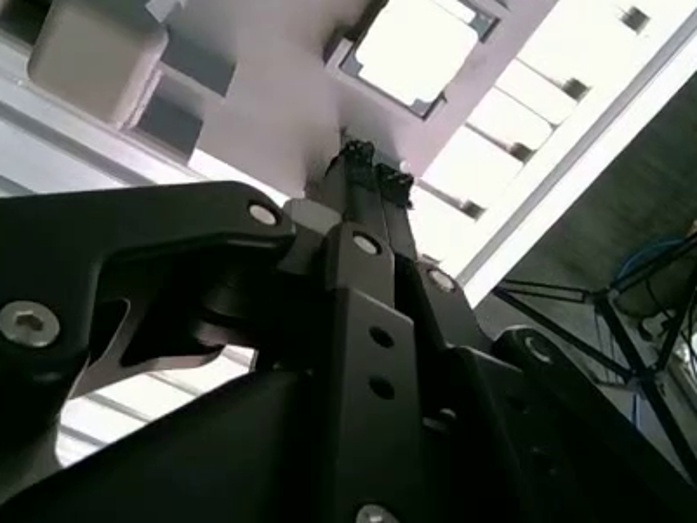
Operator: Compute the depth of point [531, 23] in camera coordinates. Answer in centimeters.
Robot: 31.3 centimeters
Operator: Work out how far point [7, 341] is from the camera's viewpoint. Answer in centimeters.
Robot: 6.8 centimeters
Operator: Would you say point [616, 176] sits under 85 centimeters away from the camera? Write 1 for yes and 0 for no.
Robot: 0
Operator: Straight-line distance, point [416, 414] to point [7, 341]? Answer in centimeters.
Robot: 4.7 centimeters
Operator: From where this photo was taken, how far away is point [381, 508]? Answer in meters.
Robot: 0.068 meters
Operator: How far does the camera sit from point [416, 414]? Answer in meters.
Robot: 0.085 meters
